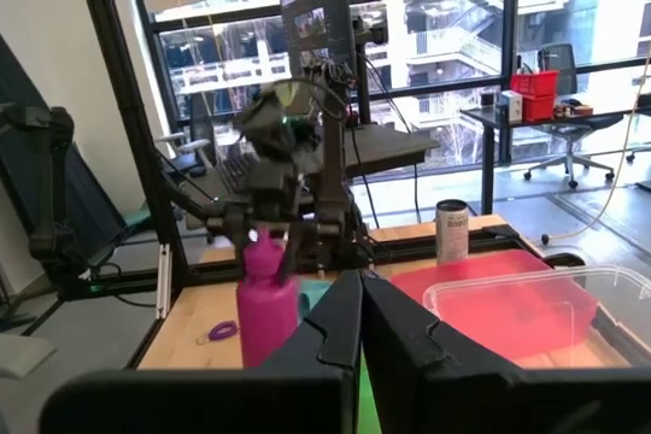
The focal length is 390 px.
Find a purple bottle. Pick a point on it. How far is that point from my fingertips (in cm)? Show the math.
Where the fingertips would meet: at (364, 284), depth ≈ 10.9 cm
Purple bottle: at (267, 299), depth ≈ 45.7 cm
Forward = object depth - fingertip depth = 45.7 - 10.9 = 34.8 cm
Right of the fingertips ≈ -8.0 cm
Down from the fingertips ≈ 7.7 cm
Total distance = sqrt(forward^2 + right^2 + down^2) = sqrt(34.8^2 + (-8.0)^2 + 7.7^2) = 36.5 cm
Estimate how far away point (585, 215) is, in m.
2.81
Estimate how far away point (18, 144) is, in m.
2.40
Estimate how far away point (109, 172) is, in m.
3.33
